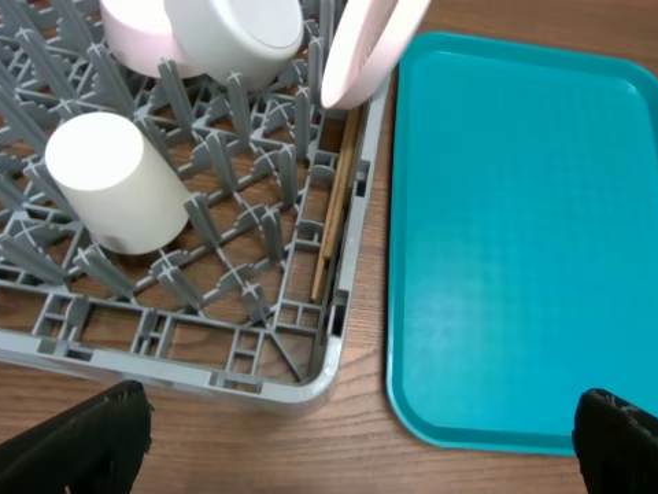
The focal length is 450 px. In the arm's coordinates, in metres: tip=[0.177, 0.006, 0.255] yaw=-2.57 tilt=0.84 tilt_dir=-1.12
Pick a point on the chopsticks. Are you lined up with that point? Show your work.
Chopsticks: pixel (333, 194)
Spot straight below the gripper: (314, 420)
Error right in the picture ~ 0.006 m
Error up in the picture ~ 0.180 m
Picture right, in the arm's axes = (cos(yaw), sin(yaw)) = (cos(-2.57), sin(-2.57)) = (-0.841, -0.541)
Picture up, in the arm's axes = (-sin(yaw), cos(yaw)) = (0.541, -0.841)
Move = error right * picture right + error up * picture up = 0.006 * (-0.841, -0.541) + 0.180 * (0.541, -0.841) = (0.092, -0.155) m
New position = tip + move = (0.177, 0.006) + (0.092, -0.155) = (0.269, -0.149) m
Distance to move = sqrt(0.092**2 + (-0.155)**2) = 0.180 m
Lined up (within 0.02 m)? 0.180 >= 0.02, so no
